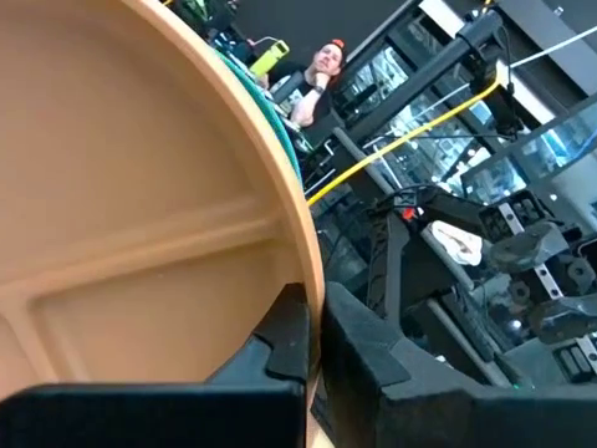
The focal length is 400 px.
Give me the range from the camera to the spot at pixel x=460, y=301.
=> 0.729m.
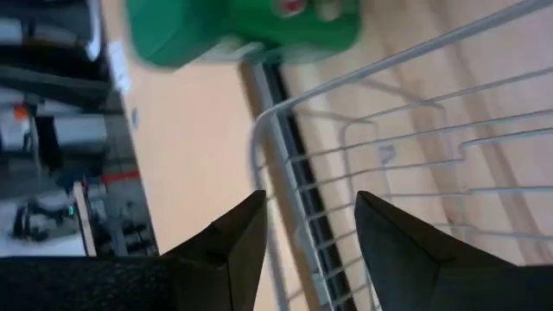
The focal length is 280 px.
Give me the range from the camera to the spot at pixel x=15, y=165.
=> 2.152m.
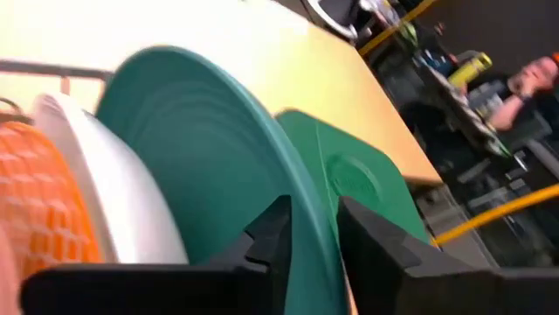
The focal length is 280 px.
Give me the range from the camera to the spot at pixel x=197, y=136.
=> 0.160m.
